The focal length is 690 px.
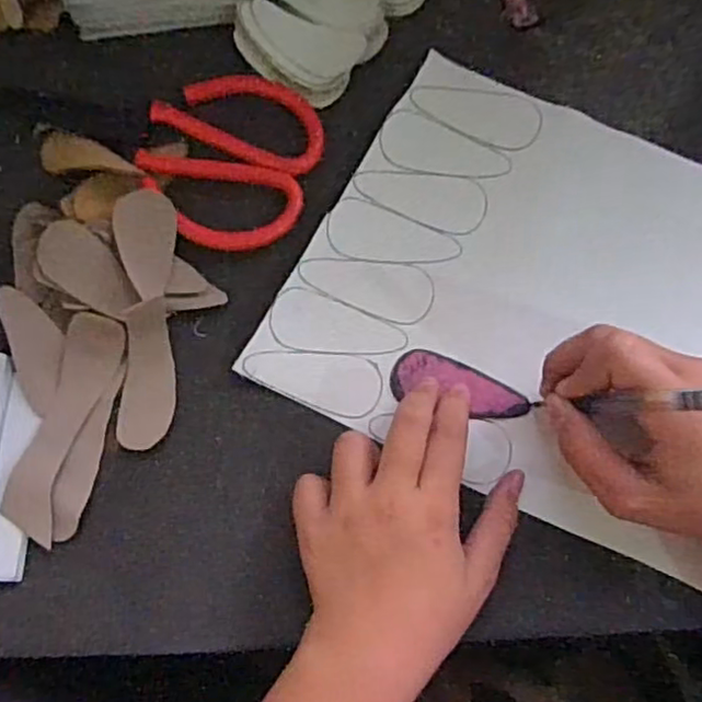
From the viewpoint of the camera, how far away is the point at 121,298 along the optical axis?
1.183ft

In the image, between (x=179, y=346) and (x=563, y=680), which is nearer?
(x=179, y=346)

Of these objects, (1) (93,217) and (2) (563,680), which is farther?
(2) (563,680)

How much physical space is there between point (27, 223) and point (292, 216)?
0.468 ft

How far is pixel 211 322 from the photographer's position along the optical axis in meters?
0.368

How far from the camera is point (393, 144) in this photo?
391 mm

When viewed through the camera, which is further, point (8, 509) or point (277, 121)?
point (277, 121)

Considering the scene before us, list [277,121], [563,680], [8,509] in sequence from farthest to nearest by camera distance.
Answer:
1. [563,680]
2. [277,121]
3. [8,509]

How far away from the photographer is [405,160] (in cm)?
39.0

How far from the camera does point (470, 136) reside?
39.5 cm

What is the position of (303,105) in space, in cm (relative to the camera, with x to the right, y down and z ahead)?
(-2.6, -13.1, 39.6)

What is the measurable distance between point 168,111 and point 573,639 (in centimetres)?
43.4

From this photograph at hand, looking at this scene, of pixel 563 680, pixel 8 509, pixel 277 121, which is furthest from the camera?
pixel 563 680

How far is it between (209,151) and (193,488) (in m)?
0.186

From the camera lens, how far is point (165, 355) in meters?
0.361

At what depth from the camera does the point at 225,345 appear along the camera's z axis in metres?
0.365

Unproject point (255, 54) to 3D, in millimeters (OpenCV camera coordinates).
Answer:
(-53, -160, 402)

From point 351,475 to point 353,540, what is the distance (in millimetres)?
31

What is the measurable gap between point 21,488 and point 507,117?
32.5 centimetres

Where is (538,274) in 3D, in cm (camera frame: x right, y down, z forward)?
(9.9, -3.8, 37.6)

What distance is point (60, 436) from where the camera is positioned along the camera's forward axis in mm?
349

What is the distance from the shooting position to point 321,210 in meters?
0.379

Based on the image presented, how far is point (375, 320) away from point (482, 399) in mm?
70
